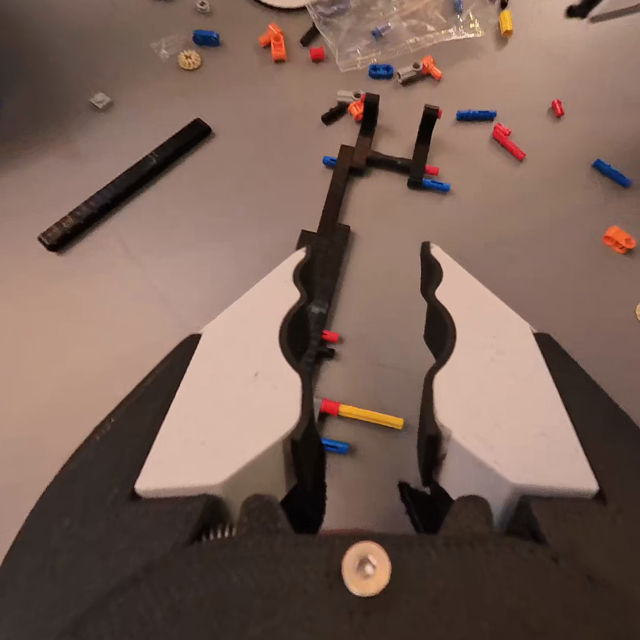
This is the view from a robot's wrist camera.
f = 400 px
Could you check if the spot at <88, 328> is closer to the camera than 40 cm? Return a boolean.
true
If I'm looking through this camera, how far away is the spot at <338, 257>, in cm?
20.2 cm
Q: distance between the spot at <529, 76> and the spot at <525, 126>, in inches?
1.6 in
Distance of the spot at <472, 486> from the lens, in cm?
6.6 cm
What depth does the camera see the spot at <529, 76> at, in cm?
23.0 cm
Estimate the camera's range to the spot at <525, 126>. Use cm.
22.1 cm
